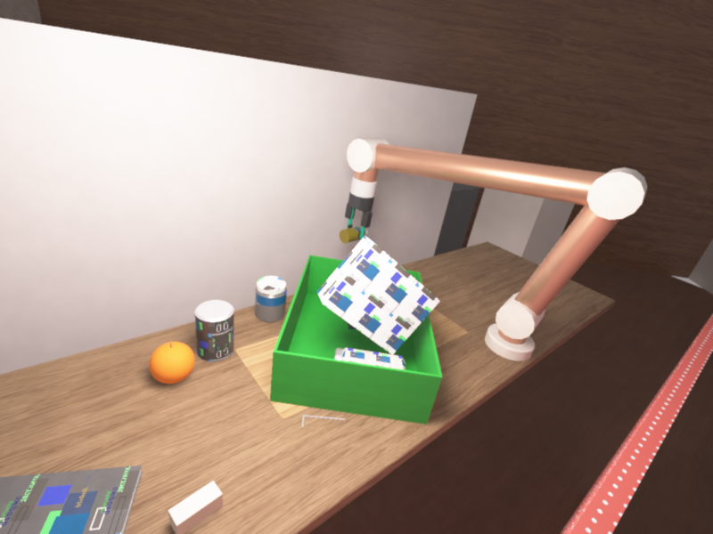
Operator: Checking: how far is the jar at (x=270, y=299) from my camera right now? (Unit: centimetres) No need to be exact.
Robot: 89cm
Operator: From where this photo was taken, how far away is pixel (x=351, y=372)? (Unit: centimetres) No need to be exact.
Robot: 68cm
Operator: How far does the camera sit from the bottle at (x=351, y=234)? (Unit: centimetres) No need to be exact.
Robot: 117cm
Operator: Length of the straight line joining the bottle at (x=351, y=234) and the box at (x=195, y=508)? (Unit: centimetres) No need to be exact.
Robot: 81cm
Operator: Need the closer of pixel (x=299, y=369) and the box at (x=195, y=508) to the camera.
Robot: the box at (x=195, y=508)
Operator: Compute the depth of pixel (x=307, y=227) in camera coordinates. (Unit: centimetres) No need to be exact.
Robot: 132cm
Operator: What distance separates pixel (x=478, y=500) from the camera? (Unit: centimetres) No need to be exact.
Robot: 147cm
